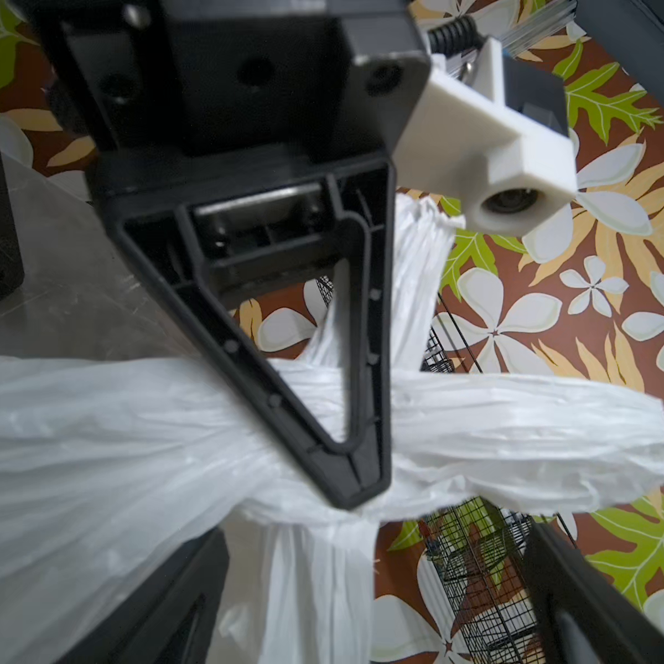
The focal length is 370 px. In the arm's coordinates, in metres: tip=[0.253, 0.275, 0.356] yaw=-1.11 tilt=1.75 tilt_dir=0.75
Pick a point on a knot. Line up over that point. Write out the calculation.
Knot: at (282, 506)
Where the gripper would land: (376, 543)
Gap right in the picture ≈ -0.023 m
Gap up in the picture ≈ -0.005 m (measured parallel to the ground, though from here the point appears above the landing spot)
Picture right, in the arm's axes = (cos(yaw), sin(yaw)) = (cos(-1.11), sin(-1.11)) = (0.445, -0.896)
Picture up, in the arm's axes = (-sin(yaw), cos(yaw)) = (0.896, 0.445)
Move = gap right × picture right + gap up × picture up = -0.023 × (0.445, -0.896) + (-0.005) × (0.896, 0.445) = (-0.015, 0.018) m
New position = tip + move = (0.253, 0.275) + (-0.015, 0.018) = (0.238, 0.293) m
Length of the move = √((-0.015)² + 0.018²) = 0.023 m
Lined up before the move (within 0.02 m)? 0.023 ≥ 0.02, so no
